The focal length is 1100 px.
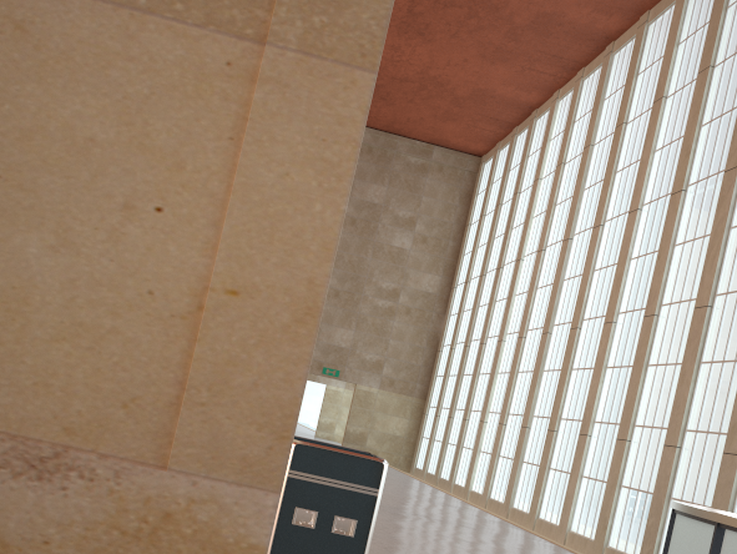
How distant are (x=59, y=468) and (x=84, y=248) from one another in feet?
3.37

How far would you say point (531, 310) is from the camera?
4326 cm

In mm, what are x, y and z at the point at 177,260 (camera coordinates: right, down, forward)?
(-900, -76, 5247)

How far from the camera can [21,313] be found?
513 centimetres

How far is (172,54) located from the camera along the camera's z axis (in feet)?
17.5

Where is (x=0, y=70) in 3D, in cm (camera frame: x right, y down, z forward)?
(-170, -95, 523)

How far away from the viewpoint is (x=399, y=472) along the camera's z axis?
48.2 metres

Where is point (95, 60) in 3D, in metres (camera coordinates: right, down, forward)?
(-1.27, -1.00, 5.29)

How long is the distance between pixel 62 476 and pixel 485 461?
40441 millimetres

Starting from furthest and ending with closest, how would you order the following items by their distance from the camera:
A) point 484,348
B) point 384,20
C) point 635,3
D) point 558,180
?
point 484,348, point 558,180, point 635,3, point 384,20

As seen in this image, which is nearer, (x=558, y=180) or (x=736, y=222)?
(x=736, y=222)

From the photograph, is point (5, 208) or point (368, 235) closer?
point (5, 208)

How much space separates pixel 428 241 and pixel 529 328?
719 inches

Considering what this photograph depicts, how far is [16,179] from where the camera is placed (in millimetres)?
5185

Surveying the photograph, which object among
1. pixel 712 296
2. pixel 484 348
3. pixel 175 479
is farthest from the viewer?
pixel 484 348

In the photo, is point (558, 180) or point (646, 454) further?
point (558, 180)

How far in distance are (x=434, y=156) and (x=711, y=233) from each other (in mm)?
33961

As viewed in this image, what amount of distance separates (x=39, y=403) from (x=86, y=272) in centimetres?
65

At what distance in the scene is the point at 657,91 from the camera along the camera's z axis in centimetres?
3481

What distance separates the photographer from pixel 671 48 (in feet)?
113

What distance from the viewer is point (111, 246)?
5213mm

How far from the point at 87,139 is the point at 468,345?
158 feet

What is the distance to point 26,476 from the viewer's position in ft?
16.5
